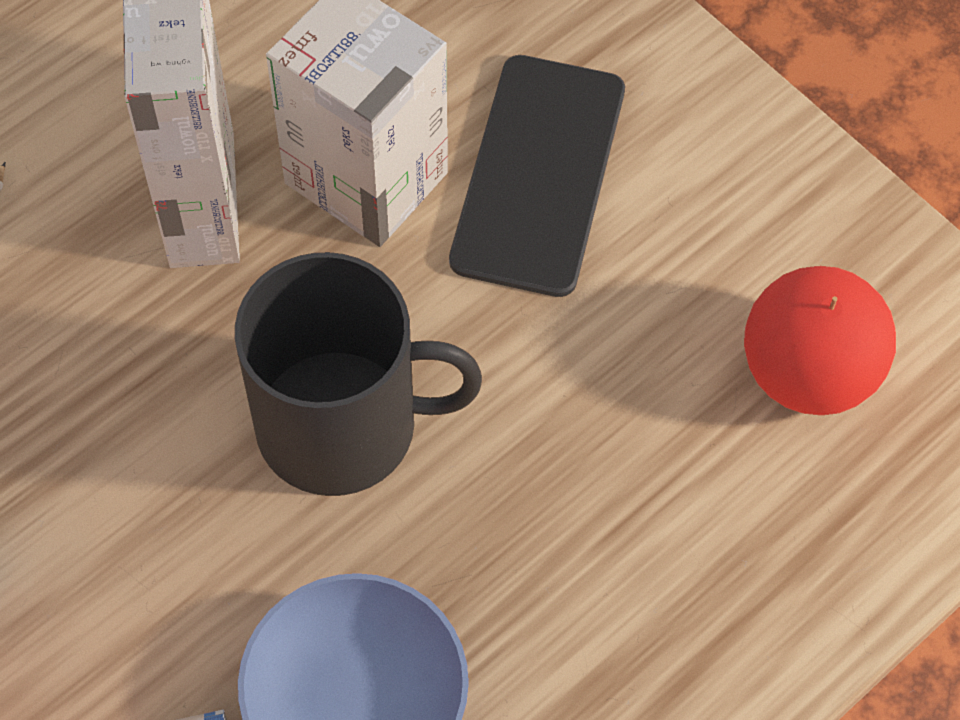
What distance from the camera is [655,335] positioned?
1.11 meters

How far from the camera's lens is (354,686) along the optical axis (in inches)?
39.89

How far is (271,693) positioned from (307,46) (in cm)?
33.9

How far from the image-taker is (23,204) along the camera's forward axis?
114.5 centimetres

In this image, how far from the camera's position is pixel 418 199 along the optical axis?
1142 mm

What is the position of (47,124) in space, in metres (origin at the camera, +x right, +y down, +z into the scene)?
(-0.258, -0.141, 1.170)

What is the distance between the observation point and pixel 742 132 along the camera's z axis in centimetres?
117.3

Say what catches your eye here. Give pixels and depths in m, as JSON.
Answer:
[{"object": "box", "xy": [361, 112], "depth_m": 1.020}]

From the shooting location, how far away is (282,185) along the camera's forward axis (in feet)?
3.78

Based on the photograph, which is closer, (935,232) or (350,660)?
(350,660)

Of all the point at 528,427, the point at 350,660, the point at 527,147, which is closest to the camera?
the point at 350,660

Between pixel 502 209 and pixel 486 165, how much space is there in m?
0.03

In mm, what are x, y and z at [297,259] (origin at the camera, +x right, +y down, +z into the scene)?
(-93, -51, 1002)

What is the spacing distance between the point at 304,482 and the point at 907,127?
42.97 inches

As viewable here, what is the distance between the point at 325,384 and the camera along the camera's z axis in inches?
42.94

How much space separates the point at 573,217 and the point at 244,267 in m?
0.19

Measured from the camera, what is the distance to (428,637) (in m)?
1.01

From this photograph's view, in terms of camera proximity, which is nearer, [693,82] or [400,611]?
[400,611]
